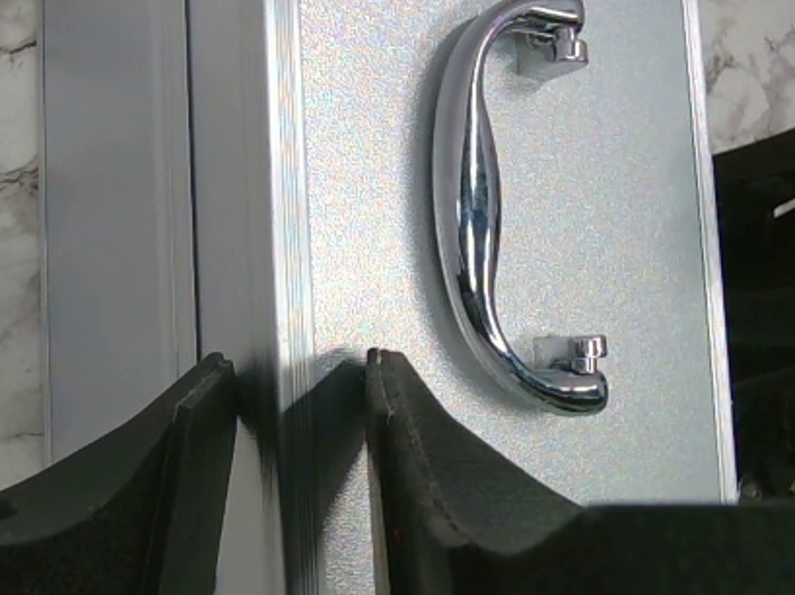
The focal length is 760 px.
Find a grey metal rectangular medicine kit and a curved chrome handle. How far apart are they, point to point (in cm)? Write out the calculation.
Grey metal rectangular medicine kit: pixel (276, 152), depth ≈ 13.8 cm
Curved chrome handle: pixel (566, 380), depth ≈ 16.7 cm
Difference across the image ≈ 7.6 cm
Depth difference = 16.7 - 13.8 = 2.9 cm
Distance = √(difference across the image² + depth difference²) = √(7.6² + 2.9²) = 8.1 cm
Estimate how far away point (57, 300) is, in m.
0.247
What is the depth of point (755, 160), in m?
0.279
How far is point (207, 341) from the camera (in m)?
0.155
